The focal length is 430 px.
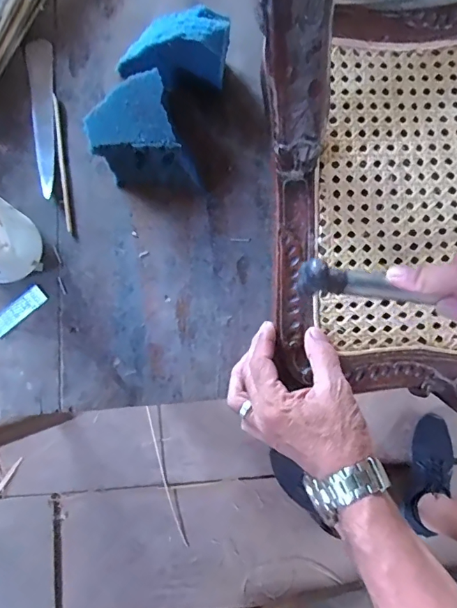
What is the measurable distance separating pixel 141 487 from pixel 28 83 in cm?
90.5

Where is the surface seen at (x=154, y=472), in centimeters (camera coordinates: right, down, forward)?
(-18.3, 41.6, 105.3)

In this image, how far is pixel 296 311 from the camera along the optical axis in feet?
1.31

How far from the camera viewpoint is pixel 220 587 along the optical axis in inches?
39.81

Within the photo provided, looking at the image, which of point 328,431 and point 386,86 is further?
point 386,86

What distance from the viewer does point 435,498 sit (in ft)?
3.01

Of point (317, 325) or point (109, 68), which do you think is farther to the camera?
point (109, 68)

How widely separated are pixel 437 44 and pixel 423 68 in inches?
1.16

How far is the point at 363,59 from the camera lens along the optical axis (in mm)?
419

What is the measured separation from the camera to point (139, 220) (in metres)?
0.45

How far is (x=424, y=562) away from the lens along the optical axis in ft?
0.97

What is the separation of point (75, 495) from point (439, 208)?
1030 millimetres

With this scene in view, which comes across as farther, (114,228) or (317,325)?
(114,228)

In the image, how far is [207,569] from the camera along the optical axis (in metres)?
1.02

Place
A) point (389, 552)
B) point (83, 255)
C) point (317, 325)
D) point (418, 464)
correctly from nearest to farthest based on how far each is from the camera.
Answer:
point (389, 552), point (317, 325), point (83, 255), point (418, 464)

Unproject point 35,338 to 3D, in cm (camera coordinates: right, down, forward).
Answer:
(-19.3, 3.5, 42.6)

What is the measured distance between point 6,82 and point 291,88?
0.34 metres

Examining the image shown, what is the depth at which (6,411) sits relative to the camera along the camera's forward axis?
419 millimetres

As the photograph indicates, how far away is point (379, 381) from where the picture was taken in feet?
1.29

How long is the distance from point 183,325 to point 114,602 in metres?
0.92

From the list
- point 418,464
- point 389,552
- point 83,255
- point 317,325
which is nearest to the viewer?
point 389,552

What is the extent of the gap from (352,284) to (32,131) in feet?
1.23

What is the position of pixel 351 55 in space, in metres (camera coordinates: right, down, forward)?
(0.120, -0.243, 0.418)
